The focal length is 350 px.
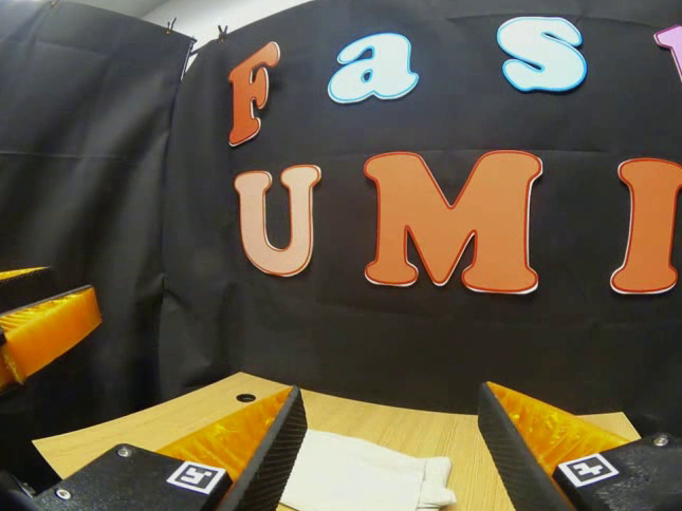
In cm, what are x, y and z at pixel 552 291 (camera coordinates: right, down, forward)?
(40.7, 8.5, 56.1)

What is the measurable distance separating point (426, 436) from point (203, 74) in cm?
131.6

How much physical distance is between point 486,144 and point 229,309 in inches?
33.66

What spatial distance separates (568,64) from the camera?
46.5cm

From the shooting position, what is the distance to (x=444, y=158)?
618 millimetres

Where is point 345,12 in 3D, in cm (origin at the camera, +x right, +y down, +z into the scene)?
(-1.6, -72.8, 67.5)

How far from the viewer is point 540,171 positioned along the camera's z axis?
536 millimetres

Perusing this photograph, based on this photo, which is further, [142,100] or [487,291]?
[142,100]

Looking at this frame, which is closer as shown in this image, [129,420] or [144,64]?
[129,420]

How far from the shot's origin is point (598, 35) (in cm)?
40.8

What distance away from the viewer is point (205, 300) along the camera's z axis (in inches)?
37.54

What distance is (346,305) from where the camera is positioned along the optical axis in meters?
0.776

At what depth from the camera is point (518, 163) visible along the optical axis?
1.812 feet

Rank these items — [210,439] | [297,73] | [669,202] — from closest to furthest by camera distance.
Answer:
[210,439], [669,202], [297,73]

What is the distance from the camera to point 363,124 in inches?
27.27

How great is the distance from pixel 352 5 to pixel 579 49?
23.00 inches

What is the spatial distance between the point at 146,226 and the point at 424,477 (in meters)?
1.038
